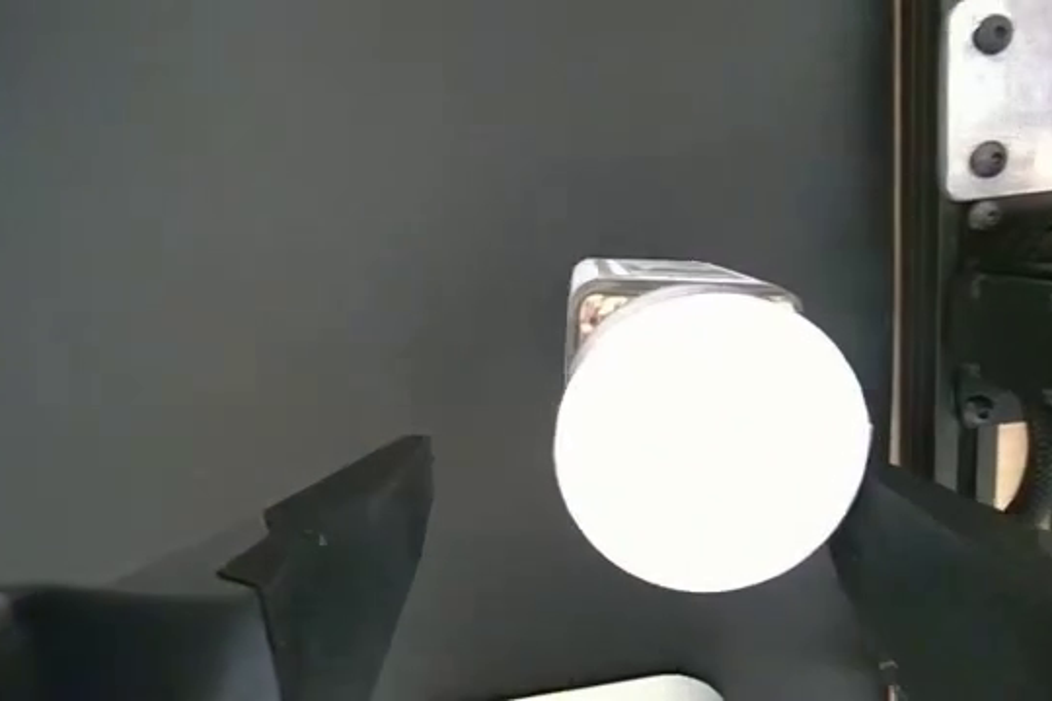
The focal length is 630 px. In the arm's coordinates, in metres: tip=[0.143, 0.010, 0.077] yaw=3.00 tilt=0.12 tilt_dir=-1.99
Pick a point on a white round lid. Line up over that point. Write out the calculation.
White round lid: at (710, 439)
Going straight down, the gripper lands at: (630, 461)
Gap right in the image ≈ 0.007 m
Gap up in the image ≈ 0.013 m
Image right, in the arm's axes = (cos(yaw), sin(yaw)) = (cos(3.00), sin(3.00)) = (-0.990, 0.141)
Image up, in the arm's axes = (-sin(yaw), cos(yaw)) = (-0.141, -0.990)
Move = gap right * image right + gap up * image up = 0.007 * (-0.990, 0.141) + 0.013 * (-0.141, -0.990) = (-0.009, -0.012) m
Target = tip + move = (0.143, 0.010) + (-0.009, -0.012) = (0.134, -0.002) m
Length of the move = sqrt((-0.009)^2 + (-0.012)^2) = 0.015 m
Lined up before moving (within 0.02 m)? 0.015 < 0.02, so yes
